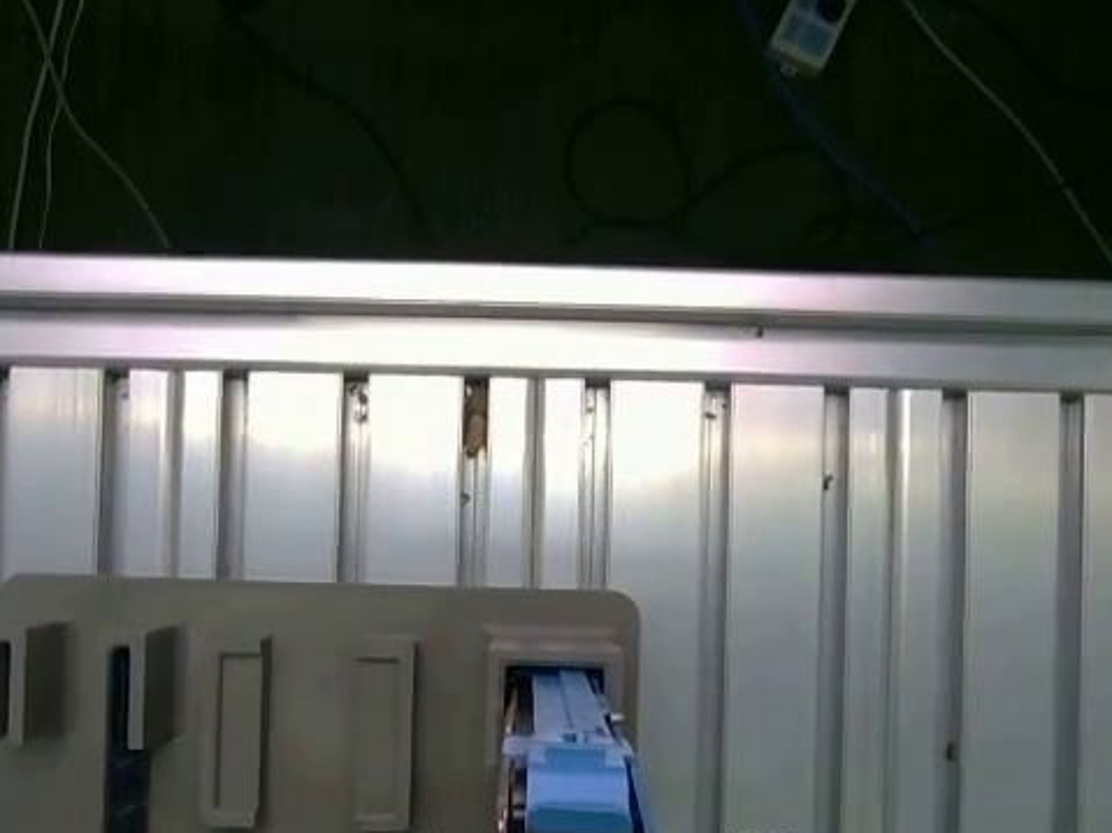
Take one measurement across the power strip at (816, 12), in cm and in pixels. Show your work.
True size ≈ 7.2 cm
Edges: (791, 0), (843, 26)
Size in the image = sqrt((843 - 791)^2 + (26 - 0)^2) = 58 px
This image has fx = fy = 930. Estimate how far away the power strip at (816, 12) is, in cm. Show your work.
Depth = focal length * true size / size in the image = 930 * 7.2 / 58 = 115.4 cm
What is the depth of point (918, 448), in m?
0.306
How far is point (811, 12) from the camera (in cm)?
113.6
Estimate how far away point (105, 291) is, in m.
0.304
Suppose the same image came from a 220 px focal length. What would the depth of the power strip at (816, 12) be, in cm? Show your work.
Depth = focal length * true size / size in the image = 220 * 7.2 / 58 = 27.3 cm
